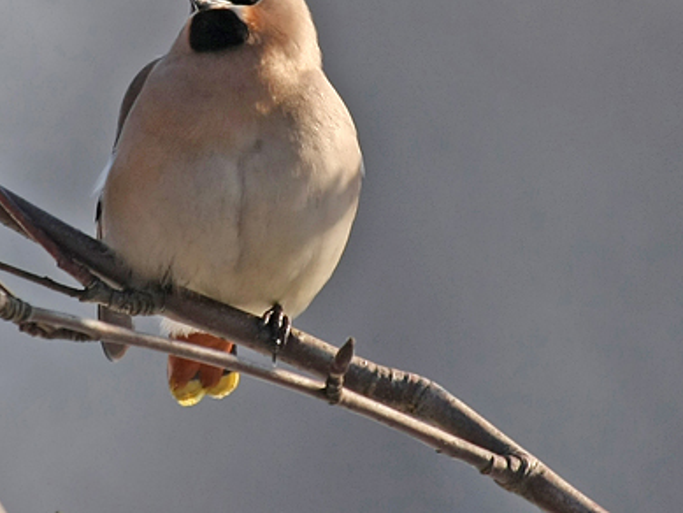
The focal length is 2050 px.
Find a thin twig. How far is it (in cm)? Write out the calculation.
Pixel: (292, 385)
Edge pixels: (35, 308), (517, 462)
Span in pixels = √((517 − 35)² + (462 − 308)²) = 506 px
Actual span ≈ 13.3 cm
Depth = focal length × actual span ÷ span in pixels = 2050 × 13.3 ÷ 506 = 53.9 cm
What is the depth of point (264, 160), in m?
0.670
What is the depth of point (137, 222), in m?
0.669
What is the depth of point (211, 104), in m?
0.679
